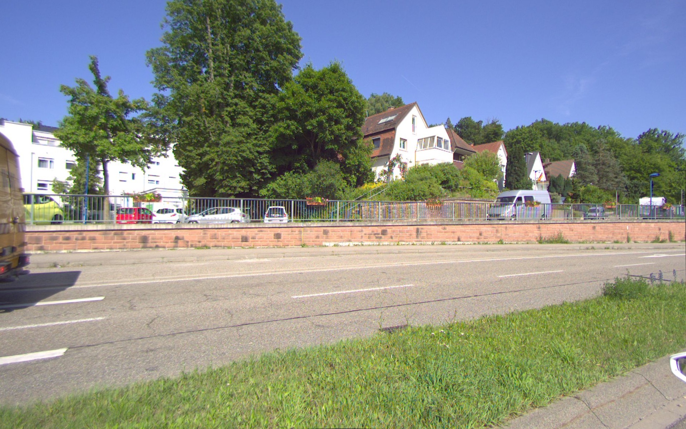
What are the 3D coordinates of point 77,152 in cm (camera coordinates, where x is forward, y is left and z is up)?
(1322, 1007, 232)

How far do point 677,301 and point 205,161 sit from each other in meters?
32.5

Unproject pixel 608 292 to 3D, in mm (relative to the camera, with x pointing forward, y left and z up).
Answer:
(6140, -4593, -1269)

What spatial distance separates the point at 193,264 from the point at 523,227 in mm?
19015

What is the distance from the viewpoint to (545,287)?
305 inches

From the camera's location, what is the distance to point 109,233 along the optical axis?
41.7 feet

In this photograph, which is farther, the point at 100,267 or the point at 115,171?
the point at 115,171

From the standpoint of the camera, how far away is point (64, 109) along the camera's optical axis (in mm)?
12860

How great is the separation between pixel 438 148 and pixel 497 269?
2849cm

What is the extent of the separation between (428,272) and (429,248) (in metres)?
6.30

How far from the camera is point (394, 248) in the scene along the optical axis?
1513cm

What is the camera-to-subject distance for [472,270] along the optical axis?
10078 millimetres

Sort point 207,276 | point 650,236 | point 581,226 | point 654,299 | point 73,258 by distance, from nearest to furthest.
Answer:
point 654,299 → point 207,276 → point 73,258 → point 581,226 → point 650,236

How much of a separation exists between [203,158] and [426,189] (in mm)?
18933

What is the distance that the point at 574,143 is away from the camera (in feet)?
234

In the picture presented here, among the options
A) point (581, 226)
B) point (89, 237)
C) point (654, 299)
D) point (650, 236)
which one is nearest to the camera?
point (654, 299)

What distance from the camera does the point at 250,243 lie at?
15239 millimetres

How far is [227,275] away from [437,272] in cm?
553

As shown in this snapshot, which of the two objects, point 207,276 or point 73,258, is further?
point 73,258

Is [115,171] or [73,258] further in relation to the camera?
[115,171]

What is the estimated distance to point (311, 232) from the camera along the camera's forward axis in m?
16.5

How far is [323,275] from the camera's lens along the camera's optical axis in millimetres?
8731

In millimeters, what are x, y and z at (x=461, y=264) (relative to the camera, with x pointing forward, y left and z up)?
(11181, -3691, -1459)
